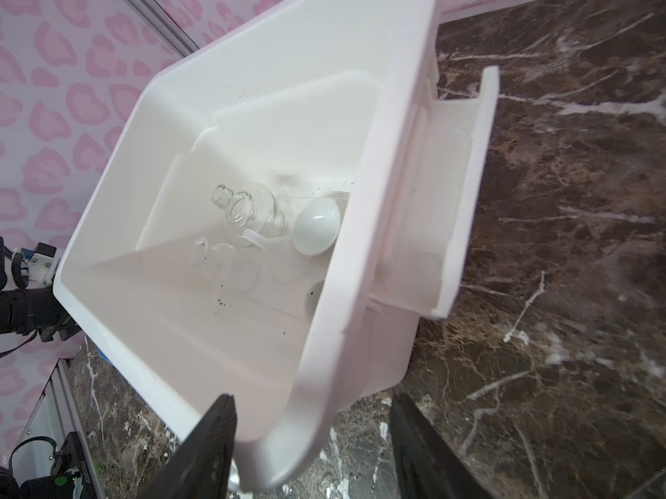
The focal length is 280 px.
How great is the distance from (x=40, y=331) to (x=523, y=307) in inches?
25.63

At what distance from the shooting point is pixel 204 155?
0.333 meters

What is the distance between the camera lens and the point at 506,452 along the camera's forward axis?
7.55 inches

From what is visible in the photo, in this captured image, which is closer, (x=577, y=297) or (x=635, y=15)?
(x=577, y=297)

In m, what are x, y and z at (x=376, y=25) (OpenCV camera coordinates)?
(0.027, -0.132, 0.180)

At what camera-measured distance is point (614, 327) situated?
189 millimetres

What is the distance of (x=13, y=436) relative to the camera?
553mm

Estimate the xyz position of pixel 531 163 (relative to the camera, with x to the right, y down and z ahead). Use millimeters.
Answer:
(161, -66, 244)

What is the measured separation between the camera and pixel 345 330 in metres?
0.086

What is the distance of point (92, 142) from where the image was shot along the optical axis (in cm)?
55.1

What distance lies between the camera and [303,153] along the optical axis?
0.318 m

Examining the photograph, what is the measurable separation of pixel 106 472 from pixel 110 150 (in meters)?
0.572

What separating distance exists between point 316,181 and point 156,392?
0.898 feet

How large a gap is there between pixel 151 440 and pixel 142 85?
0.661 m

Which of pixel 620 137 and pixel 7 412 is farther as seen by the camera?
pixel 7 412

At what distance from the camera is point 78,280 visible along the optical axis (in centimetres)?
23.6

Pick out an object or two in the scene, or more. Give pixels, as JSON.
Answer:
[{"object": "white bowl", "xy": [317, 229]}]

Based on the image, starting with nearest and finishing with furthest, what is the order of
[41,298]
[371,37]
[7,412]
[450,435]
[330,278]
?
[330,278], [371,37], [450,435], [41,298], [7,412]
